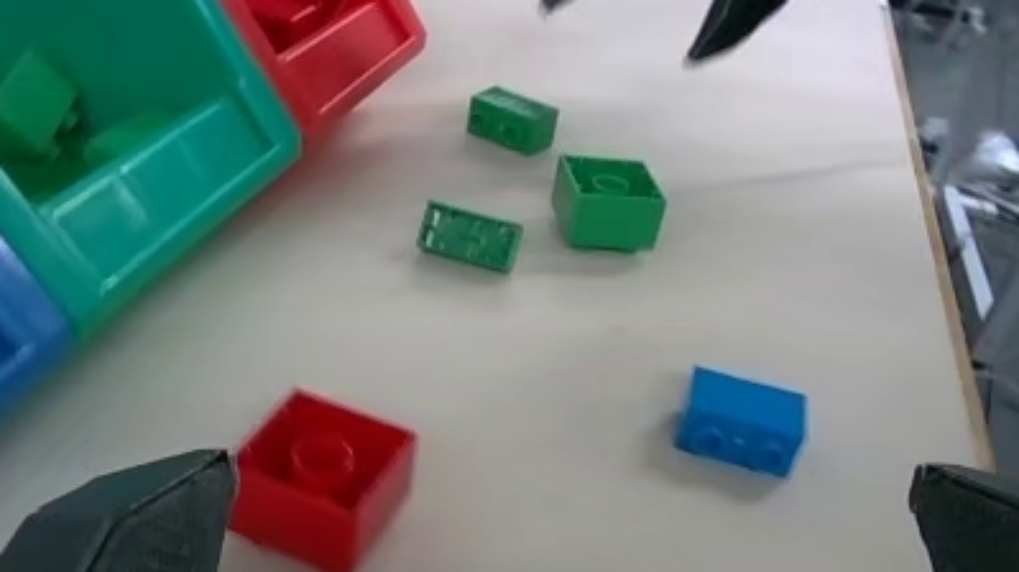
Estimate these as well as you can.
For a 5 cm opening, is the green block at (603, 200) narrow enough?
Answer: yes
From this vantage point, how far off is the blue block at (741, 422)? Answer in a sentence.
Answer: The blue block at (741, 422) sits 25.7 cm from the camera.
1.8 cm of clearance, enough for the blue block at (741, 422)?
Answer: no
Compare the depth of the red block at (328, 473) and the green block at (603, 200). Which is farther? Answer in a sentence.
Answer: Of the red block at (328, 473) and the green block at (603, 200), the one with the larger depth is the green block.
